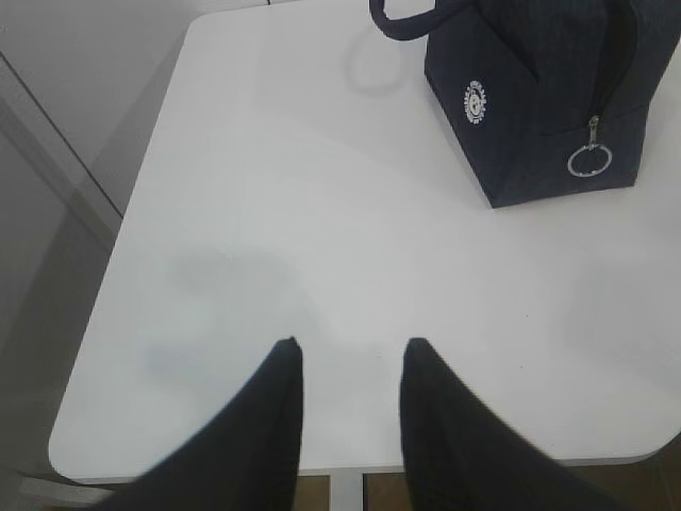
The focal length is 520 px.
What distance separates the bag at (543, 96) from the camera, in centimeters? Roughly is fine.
approx. 35 cm
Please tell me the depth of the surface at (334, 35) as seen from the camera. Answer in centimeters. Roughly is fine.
approx. 65 cm
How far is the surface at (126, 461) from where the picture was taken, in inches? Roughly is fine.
approx. 14 in
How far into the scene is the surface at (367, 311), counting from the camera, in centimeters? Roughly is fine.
approx. 40 cm
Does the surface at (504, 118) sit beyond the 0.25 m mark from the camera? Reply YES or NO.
YES
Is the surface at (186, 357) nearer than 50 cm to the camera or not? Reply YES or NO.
YES
